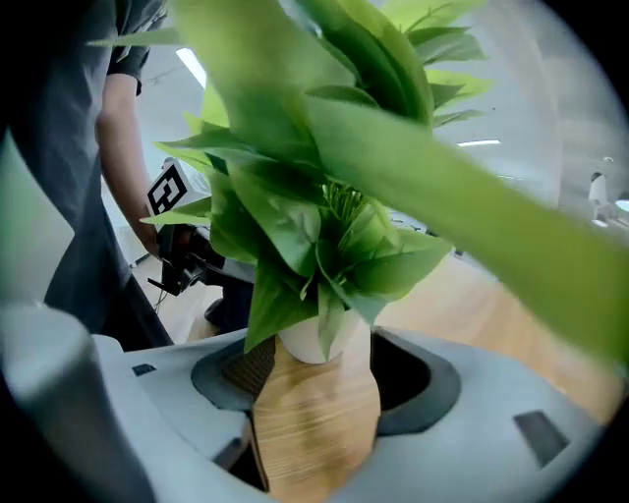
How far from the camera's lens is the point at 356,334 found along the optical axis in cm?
21.0

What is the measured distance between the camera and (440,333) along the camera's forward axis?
0.182 m
